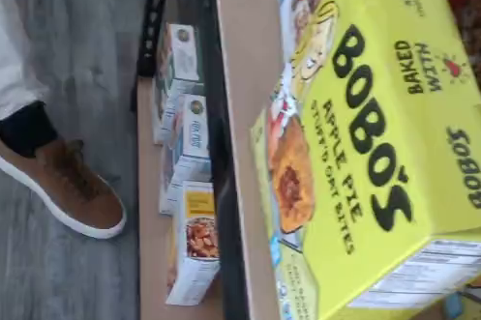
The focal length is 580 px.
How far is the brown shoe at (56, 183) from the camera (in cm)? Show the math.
Actual size ≈ 10.7 cm
Edges: (43, 199), (81, 156)
Size in the image = √((81 - 43)² + (199 - 156)²) = 57 px
Depth = focal length · actual size / size in the image = 580 · 10.7 / 57 = 108.9 cm
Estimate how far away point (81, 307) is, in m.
1.051
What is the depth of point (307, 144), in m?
0.309
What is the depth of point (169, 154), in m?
1.032
